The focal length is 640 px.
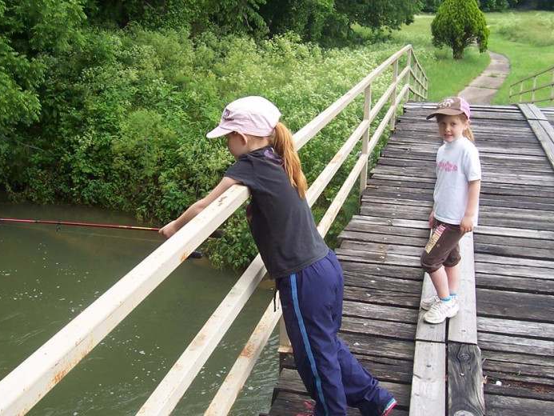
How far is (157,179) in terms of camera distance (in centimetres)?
1166

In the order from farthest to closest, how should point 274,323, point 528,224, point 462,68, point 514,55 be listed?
point 514,55, point 462,68, point 528,224, point 274,323

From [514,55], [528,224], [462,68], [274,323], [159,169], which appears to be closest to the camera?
[274,323]

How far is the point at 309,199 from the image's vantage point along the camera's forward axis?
3132mm

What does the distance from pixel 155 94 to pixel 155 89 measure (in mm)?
122

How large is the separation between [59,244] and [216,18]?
11557 mm

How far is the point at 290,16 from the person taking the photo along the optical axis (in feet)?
71.9

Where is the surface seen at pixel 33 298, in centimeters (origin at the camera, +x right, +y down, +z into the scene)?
(-335, 125, 877)

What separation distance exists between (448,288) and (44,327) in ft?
19.8

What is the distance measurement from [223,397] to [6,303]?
285 inches

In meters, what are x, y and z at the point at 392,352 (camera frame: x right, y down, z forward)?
(0.59, 0.74, 3.27)

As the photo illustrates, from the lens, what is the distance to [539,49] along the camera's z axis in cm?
3038

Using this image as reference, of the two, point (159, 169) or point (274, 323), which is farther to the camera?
point (159, 169)

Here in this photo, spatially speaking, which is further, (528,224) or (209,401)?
(209,401)

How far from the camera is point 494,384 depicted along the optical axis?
2.98 m

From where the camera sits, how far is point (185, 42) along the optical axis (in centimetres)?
1597

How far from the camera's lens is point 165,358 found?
7507mm

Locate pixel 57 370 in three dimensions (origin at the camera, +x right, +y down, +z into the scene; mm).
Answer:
(-433, 320, 1259)

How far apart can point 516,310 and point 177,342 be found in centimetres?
504

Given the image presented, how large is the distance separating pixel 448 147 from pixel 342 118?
22.2ft

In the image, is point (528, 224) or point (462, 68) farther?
point (462, 68)

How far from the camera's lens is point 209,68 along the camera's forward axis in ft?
50.5

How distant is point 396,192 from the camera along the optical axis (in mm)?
6067
